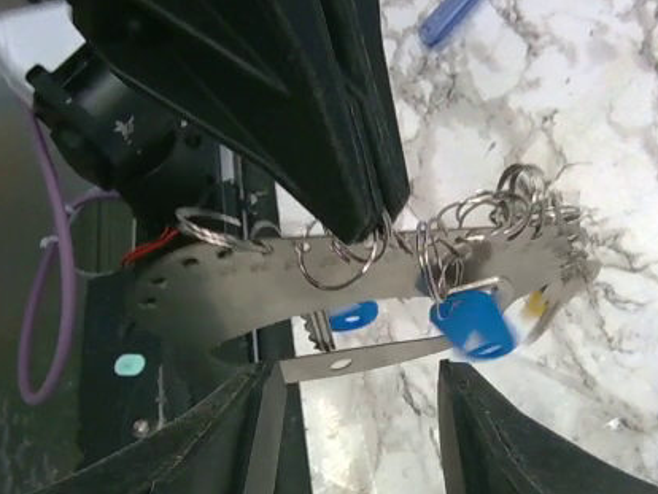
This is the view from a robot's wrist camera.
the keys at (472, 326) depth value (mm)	174
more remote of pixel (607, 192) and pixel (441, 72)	pixel (441, 72)
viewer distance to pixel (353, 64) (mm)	138
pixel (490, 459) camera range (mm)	82
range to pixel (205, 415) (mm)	106
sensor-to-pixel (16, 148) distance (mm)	619
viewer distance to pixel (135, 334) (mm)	453
